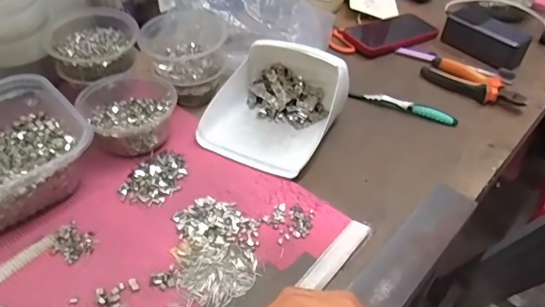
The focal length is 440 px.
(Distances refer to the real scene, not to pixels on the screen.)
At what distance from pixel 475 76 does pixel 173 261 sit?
20.26 inches

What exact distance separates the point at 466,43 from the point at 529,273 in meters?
0.474

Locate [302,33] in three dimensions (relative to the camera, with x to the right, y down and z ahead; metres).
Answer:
(0.050, -0.199, 0.726)

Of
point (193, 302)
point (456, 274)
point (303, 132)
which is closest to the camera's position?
point (193, 302)

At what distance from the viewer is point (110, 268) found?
424 millimetres

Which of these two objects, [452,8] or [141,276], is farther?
[452,8]

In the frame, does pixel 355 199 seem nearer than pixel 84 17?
Yes

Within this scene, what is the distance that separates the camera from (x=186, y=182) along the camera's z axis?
50.5 cm

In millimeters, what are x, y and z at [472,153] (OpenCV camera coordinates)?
(261, 0, 571)

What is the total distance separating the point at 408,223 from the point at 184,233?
24.3cm

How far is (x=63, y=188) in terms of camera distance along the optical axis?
1.522 ft

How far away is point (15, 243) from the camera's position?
444 mm

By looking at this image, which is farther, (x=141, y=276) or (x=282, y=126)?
(x=282, y=126)

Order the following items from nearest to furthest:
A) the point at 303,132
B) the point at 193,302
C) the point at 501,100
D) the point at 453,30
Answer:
the point at 193,302, the point at 303,132, the point at 501,100, the point at 453,30

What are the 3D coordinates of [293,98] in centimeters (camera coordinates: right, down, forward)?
(2.9, -7.5, 59.9)

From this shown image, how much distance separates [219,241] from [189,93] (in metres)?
0.238

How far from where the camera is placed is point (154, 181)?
0.498 metres

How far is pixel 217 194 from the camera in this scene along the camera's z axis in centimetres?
49.4

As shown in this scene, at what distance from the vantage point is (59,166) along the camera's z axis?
0.447 meters

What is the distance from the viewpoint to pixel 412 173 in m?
0.539

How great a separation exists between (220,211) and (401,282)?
197mm

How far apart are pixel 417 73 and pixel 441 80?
4.2 cm

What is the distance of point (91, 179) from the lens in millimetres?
509
